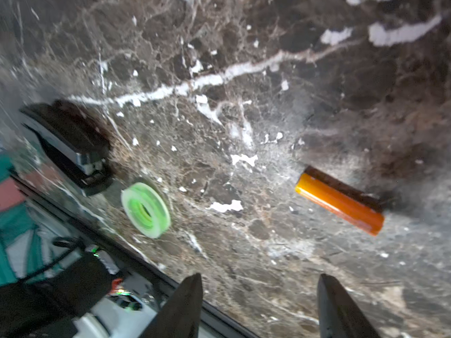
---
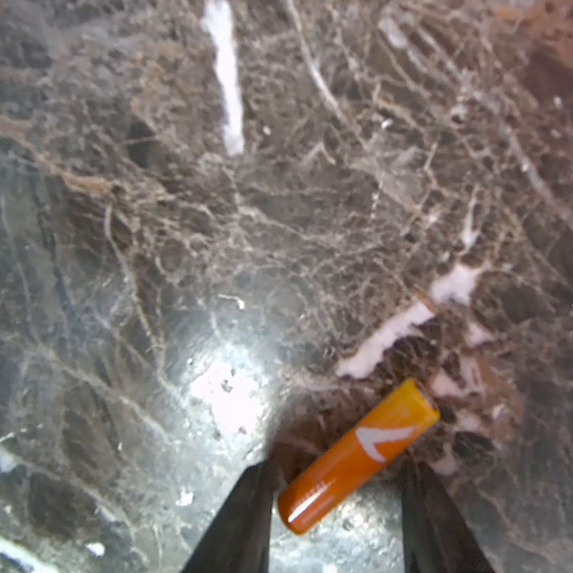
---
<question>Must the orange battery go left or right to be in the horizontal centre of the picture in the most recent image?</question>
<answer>left</answer>
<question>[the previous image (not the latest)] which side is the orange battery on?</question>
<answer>right</answer>
